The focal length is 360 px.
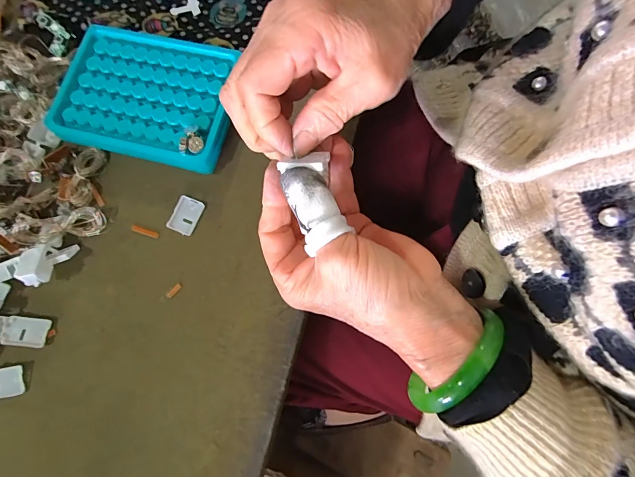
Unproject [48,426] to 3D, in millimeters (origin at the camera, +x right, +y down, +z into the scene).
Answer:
(-183, 127, 246)

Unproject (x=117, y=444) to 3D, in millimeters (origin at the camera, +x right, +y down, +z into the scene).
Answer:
(-129, 133, 234)

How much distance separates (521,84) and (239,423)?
0.278 metres

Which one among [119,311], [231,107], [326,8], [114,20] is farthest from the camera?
[114,20]

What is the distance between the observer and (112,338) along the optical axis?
257 millimetres

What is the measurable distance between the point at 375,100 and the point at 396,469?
67.5cm

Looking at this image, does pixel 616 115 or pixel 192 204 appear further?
pixel 192 204

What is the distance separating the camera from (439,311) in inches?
7.82

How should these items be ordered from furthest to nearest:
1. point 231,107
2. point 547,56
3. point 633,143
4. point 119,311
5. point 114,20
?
1. point 114,20
2. point 119,311
3. point 547,56
4. point 231,107
5. point 633,143

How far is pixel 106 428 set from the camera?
238mm

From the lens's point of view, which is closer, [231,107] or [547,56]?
[231,107]

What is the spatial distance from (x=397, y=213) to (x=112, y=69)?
27.0cm

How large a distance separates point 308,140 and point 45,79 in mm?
241

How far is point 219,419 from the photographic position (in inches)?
9.44

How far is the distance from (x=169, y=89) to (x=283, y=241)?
0.161 meters

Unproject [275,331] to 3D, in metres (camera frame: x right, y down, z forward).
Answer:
(-0.029, 0.065, 0.252)

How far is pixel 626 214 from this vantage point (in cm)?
14.1

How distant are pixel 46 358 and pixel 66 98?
0.196 meters

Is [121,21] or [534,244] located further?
[121,21]

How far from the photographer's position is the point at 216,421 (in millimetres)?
239

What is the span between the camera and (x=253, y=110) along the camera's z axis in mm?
184

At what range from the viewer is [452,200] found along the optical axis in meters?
0.293

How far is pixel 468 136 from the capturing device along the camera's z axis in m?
0.219
